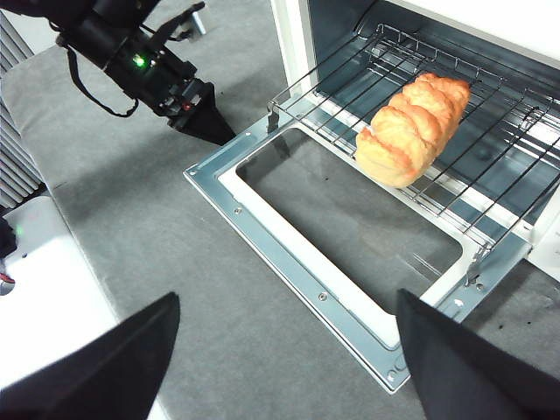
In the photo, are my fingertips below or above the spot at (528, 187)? In the photo, the fingertips are below the spot at (528, 187).
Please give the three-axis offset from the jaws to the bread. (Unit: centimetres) 9.3cm right, 1.9cm up and 19.3cm forward to get there.
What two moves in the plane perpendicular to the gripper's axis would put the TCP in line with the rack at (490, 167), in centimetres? To center the rack at (490, 167) on the tool axis, the gripper moves 19.7cm right and 3.0cm down.
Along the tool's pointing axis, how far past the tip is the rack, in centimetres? About 26.9cm.
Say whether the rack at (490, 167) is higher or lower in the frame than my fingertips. The rack at (490, 167) is higher in the frame.
